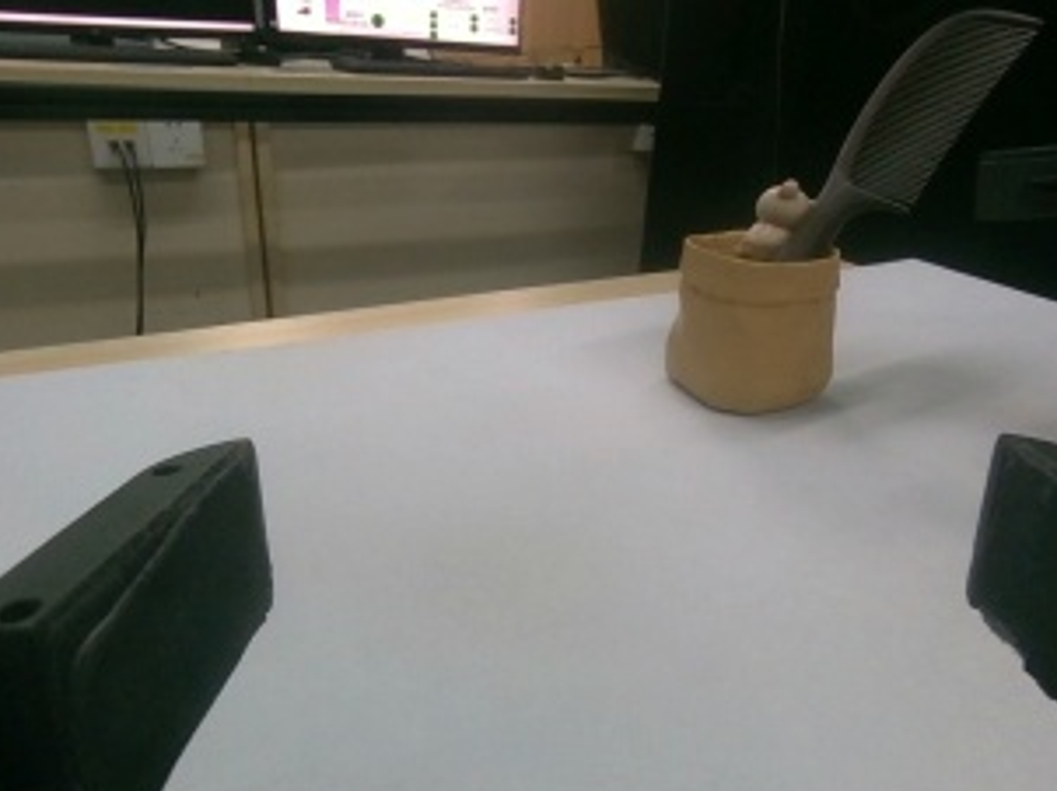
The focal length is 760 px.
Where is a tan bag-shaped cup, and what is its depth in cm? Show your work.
Position in the image: (757, 320)
Edge pixels: (680, 313), (832, 338)
Size in the image = √((832 - 680)² + (338 - 313)²) = 154 px
True size ≈ 7.6 cm
Depth = focal length · true size / size in the image = 760 · 7.6 / 154 = 37.5 cm
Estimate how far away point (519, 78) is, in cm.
153.3
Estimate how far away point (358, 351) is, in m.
0.416
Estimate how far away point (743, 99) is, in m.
1.334
